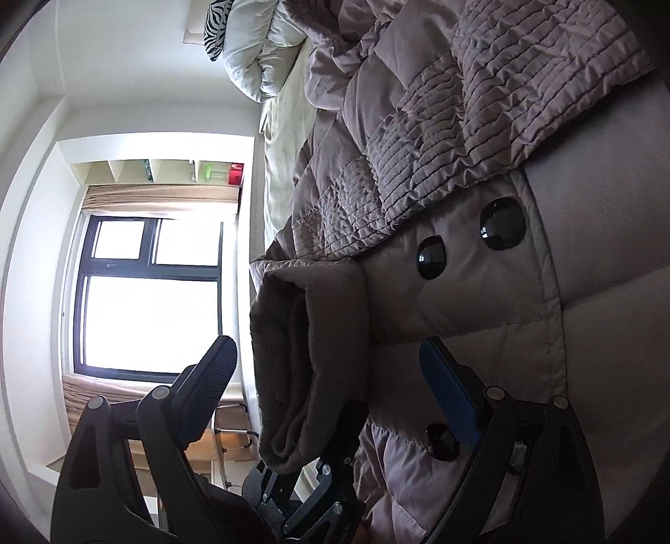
Query: Is it the case that point column 401, row 206 lies farther from the camera than point column 456, row 448? Answer in JSON.
Result: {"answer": true}
Query: Is it the case that point column 520, row 332 lies farther from the camera than point column 152, row 257? Answer in JSON.
Result: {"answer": false}
Query: Is it the case that point column 260, row 122 lies farther from the camera than point column 475, row 107? Answer in JSON.
Result: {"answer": true}
Query: Compute the depth of point column 152, row 194 in camera coordinates. In centimeters, please. Answer in JSON.
Result: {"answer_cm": 197.8}
Query: What's the 3D distance point column 520, row 332 to point column 152, row 257 (centimeters)? Answer in JSON.
Result: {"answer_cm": 268.6}
Query: What is the direct line distance between point column 401, row 206 and point column 475, row 107 (centimeters)? Answer in JSON.
Result: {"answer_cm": 7.4}
